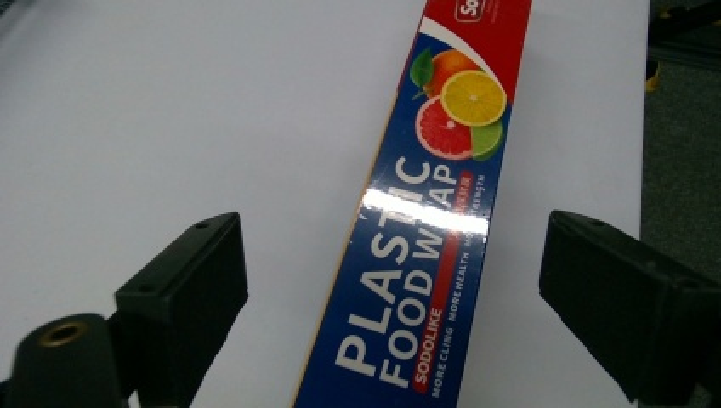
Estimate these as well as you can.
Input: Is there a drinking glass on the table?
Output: No, there isn't.
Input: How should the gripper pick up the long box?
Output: Close the jaws gently across its narrow width so the cardboard isn't crushed.
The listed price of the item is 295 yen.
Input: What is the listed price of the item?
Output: 295 yen
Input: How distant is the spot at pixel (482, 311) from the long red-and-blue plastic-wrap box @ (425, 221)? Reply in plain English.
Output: Around 70 millimeters, point to point.
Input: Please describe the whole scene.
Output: A long blue and red box of plastic food wrap with citrus fruit pictured on it lies on a pale table. Two black gripper jaws show on the left and right, and a dark floor is visible past the table's right edge.
